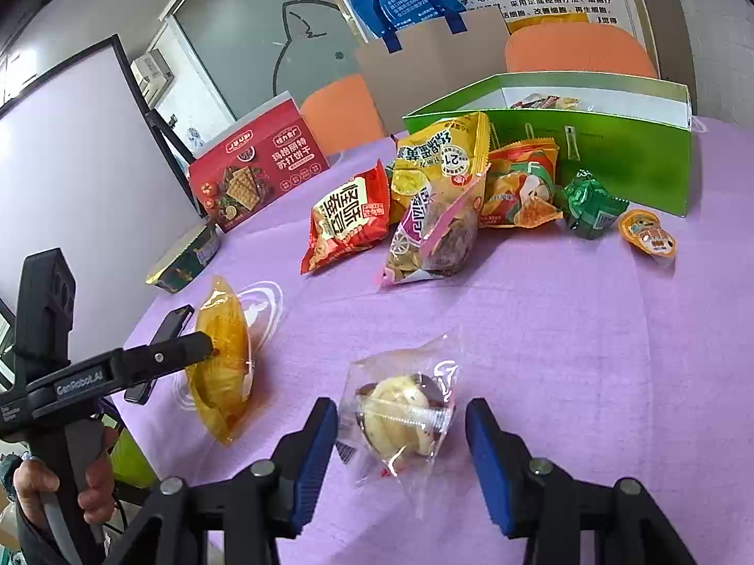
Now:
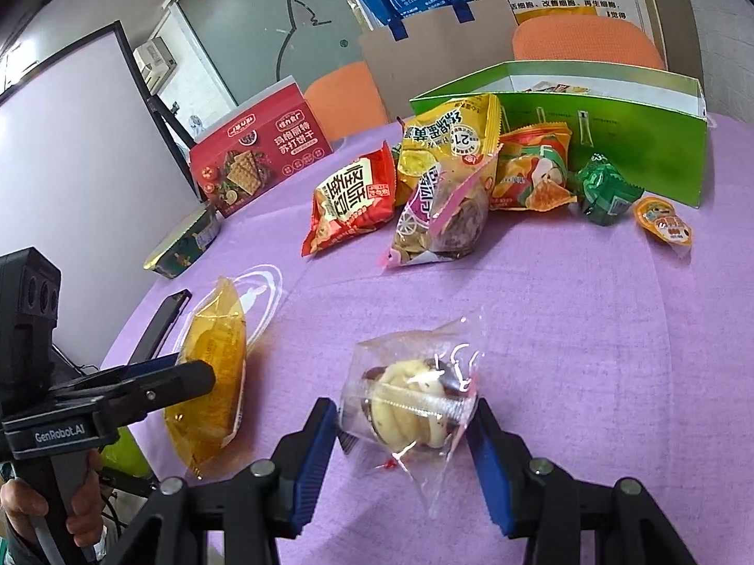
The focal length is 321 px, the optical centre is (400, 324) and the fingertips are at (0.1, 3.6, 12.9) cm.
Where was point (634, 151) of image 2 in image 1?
[621, 163]
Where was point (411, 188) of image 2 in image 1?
[404, 207]
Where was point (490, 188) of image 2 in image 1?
[479, 207]
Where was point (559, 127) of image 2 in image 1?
[547, 142]
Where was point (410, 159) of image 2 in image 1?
[403, 178]
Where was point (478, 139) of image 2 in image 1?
[467, 159]
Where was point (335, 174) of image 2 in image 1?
[332, 193]
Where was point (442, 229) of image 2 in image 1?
[432, 250]
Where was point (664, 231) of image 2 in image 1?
[647, 243]
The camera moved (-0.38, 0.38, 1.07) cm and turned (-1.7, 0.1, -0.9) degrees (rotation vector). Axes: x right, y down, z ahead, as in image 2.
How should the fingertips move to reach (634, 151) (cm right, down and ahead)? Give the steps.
Match in image 1: (621, 163)
Lens distortion: too large to triangulate
Estimated depth ≈ 15.4 cm
Right of the camera ≈ 16.4 cm
Down from the camera ≈ -12.1 cm
From the fingertips = (right, down, depth) - fingertips = (16.4, -12.1, 15.4) - (0.1, 3.6, 12.9) = (16.3, -15.7, 2.5) cm
Between the fingers? no
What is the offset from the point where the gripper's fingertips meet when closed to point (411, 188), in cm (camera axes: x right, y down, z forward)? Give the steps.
Match in image 1: (404, 207)
Lens distortion: small
With the camera's turn undone = (404, 207) rotated by (1.7, -0.1, 0.9) degrees = (405, 196)
Parallax in y = 196 - 188 = 8 px, too small to triangulate
Estimated depth ≈ 23.0 cm
Right of the camera ≈ 0.8 cm
Down from the camera ≈ -10.5 cm
From the fingertips = (right, down, depth) - fingertips = (0.8, -10.5, 23.0) - (0.1, 3.6, 12.9) = (0.7, -14.1, 10.1) cm
Between the fingers? no
